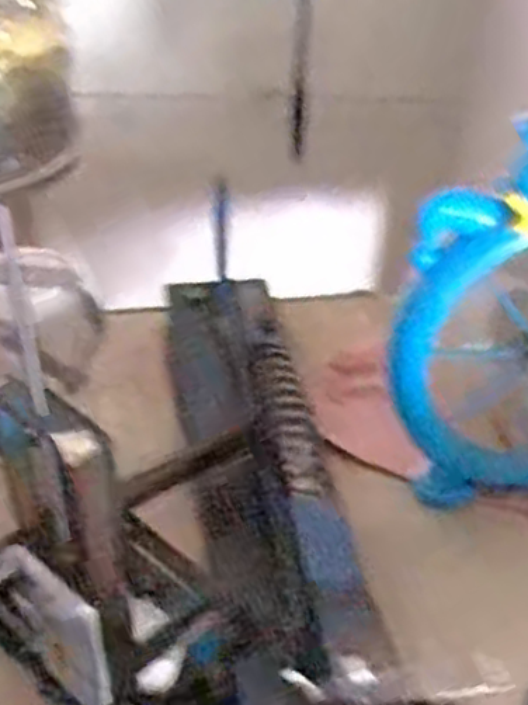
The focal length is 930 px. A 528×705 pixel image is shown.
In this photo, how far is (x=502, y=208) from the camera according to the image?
2.043 feet

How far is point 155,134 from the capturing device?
1314mm

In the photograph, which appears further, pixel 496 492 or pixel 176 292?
pixel 176 292

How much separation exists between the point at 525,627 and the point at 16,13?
1.883 feet

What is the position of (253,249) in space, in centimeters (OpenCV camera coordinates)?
(-1.5, -15.6, 147.8)

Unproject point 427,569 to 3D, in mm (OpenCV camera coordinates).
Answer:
(132, 176, 733)

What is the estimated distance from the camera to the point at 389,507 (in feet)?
2.50

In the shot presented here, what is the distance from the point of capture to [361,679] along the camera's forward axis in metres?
0.41

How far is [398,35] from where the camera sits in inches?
48.29

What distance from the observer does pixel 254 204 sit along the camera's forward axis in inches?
55.63

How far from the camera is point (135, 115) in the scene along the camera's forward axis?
1.29 m

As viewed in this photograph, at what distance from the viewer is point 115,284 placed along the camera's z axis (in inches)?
56.86

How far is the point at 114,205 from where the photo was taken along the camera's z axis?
55.29 inches

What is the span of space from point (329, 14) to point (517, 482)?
64.1 centimetres

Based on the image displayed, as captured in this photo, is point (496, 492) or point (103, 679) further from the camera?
point (496, 492)

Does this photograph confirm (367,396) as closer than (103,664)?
No

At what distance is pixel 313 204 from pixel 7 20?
3.884 ft

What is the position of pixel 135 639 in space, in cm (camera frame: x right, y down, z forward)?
(-6.6, 14.9, 47.3)

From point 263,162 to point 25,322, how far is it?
2.319 ft

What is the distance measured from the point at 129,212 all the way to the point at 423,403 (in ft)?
2.68

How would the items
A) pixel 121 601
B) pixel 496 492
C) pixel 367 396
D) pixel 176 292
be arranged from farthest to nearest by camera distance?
pixel 176 292 > pixel 367 396 > pixel 496 492 > pixel 121 601

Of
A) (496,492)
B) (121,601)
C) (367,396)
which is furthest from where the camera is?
(367,396)

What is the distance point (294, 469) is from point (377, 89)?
888 mm
